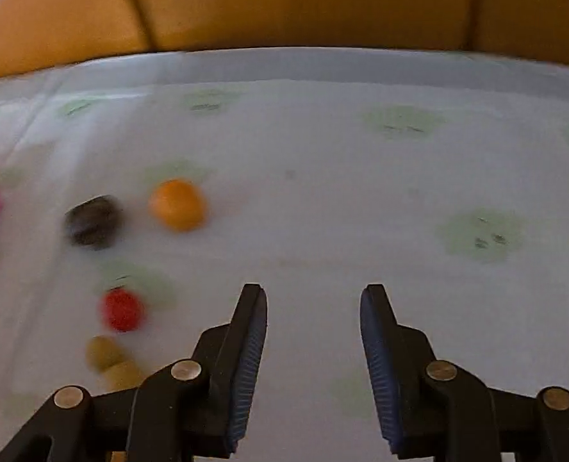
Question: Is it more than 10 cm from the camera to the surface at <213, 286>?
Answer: yes

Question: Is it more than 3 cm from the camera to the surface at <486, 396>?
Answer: yes

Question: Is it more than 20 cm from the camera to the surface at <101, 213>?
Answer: yes

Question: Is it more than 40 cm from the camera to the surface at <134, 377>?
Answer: no

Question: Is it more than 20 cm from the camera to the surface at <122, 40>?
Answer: yes

